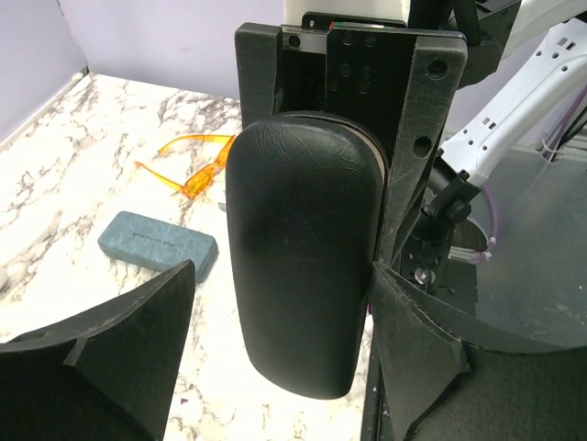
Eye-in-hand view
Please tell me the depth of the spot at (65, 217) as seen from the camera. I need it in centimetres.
approx. 57.3 centimetres
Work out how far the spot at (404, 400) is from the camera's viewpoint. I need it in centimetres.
approx. 9.7 centimetres
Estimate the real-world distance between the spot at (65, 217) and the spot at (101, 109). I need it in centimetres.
approx. 28.6 centimetres
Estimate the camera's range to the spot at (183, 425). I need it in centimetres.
approx. 40.5 centimetres
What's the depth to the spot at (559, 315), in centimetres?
approx. 51.0 centimetres
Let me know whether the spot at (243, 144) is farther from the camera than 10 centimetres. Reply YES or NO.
YES
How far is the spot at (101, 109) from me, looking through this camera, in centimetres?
approx. 74.3 centimetres
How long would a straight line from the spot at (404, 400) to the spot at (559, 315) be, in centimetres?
approx. 54.6 centimetres
